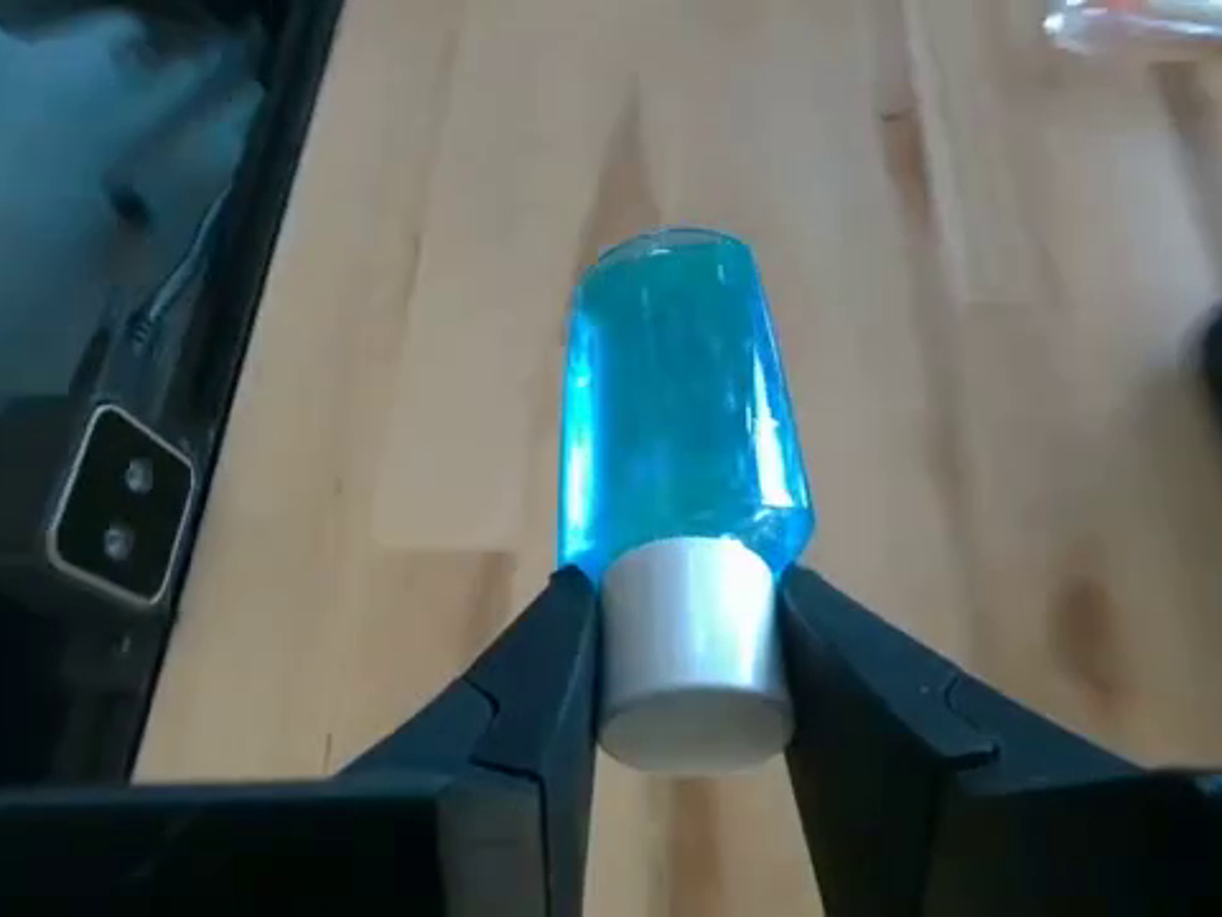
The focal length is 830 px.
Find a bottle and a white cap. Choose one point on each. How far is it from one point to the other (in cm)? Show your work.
Bottle: pixel (686, 508), depth ≈ 10.0 cm
White cap: pixel (696, 699), depth ≈ 8.6 cm
Gap across the image ≈ 1.9 cm
Depth gap = 10.0 - 8.6 = 1.4 cm
Total distance = sqrt(gap across the image^2 + depth gap^2) = sqrt(1.9^2 + 1.4^2) = 2.4 cm
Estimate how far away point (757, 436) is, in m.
0.107
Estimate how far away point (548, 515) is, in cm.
23.9
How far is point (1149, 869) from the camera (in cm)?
4.0
